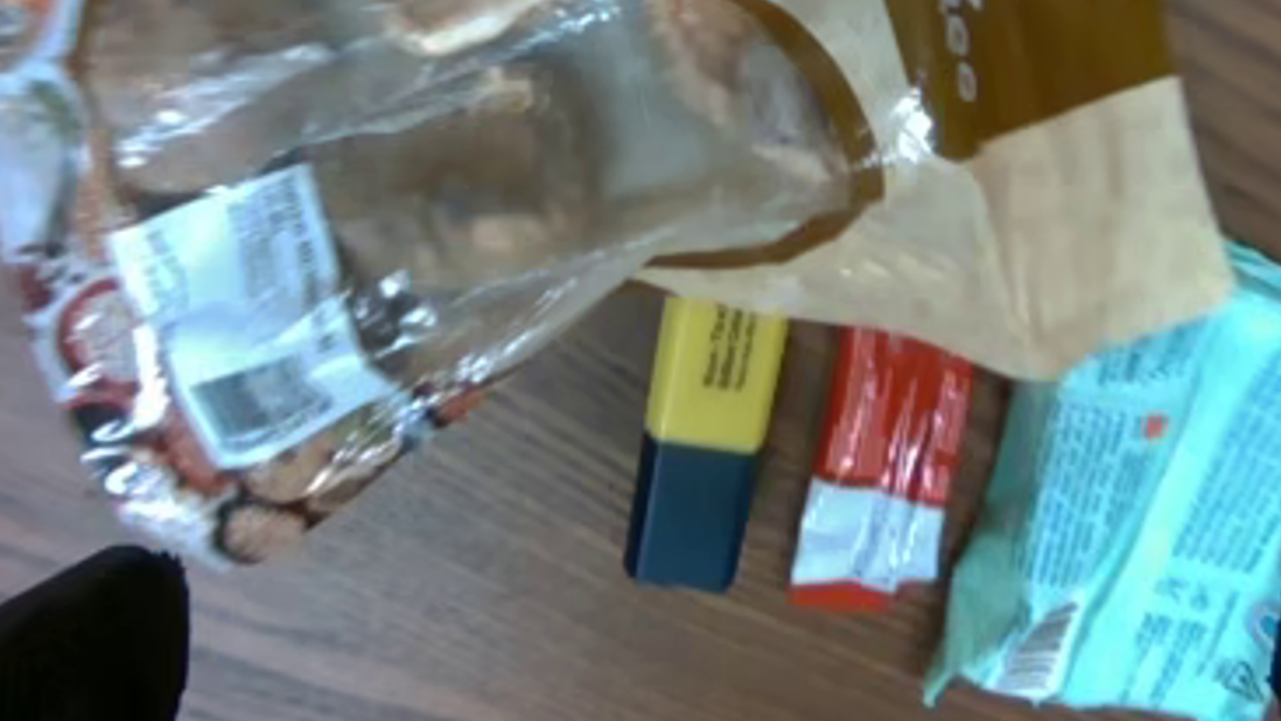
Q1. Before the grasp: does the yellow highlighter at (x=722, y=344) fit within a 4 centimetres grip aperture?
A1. yes

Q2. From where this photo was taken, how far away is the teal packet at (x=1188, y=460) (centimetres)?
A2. Roughly 23 centimetres.

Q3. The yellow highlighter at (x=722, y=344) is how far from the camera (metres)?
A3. Maybe 0.22 metres.

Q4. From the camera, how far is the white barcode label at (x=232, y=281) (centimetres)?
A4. Close to 19 centimetres.

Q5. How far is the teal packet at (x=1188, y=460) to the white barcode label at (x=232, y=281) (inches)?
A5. roughly 7 inches

